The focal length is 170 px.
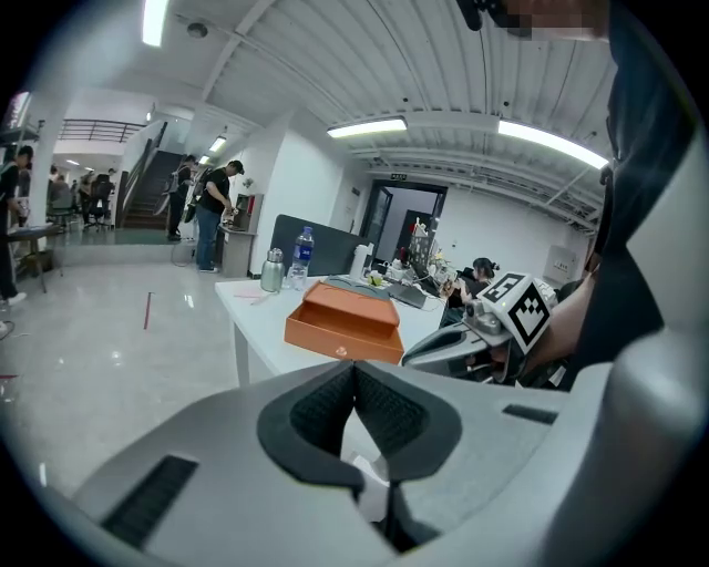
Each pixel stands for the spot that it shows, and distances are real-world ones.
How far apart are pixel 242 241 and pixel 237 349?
7.300ft

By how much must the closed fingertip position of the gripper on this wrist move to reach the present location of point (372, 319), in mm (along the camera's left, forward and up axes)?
(-38, 284, -39)

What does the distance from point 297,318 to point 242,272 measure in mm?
2518

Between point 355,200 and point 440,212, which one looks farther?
point 355,200

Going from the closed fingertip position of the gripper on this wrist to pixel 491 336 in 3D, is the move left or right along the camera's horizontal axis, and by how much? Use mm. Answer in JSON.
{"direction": "right", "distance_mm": 150}

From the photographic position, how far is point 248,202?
214.3cm

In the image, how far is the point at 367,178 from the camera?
146.75 inches

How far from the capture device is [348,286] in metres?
0.589

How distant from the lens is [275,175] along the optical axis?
2.096m

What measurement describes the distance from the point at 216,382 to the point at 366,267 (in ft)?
3.958

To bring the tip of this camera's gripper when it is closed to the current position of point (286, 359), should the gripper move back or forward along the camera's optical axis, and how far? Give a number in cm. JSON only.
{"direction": "forward", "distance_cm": 16.7}

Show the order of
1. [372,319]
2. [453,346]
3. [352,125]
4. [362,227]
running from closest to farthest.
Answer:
[453,346], [372,319], [352,125], [362,227]

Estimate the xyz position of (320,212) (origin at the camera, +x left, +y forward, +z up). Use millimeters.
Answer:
(631, 3027, 1327)

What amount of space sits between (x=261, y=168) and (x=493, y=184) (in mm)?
4006

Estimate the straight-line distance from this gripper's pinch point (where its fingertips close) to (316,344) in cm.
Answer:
23.3

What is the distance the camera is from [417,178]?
127.97 inches

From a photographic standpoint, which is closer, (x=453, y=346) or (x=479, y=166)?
(x=453, y=346)

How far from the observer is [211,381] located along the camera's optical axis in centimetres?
73.9

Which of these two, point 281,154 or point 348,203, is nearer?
point 281,154

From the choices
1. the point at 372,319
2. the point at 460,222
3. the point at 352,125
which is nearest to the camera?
the point at 372,319

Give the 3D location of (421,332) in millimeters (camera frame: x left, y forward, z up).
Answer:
(-229, 528, -175)

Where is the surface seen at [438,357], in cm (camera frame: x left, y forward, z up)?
(-10.0, 17.6, -9.0)

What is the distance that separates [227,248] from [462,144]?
382.2 cm

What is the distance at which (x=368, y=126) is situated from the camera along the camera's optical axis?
164.3 centimetres

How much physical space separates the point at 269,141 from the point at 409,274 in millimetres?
3007

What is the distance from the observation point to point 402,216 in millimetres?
3635

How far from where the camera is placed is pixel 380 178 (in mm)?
3752
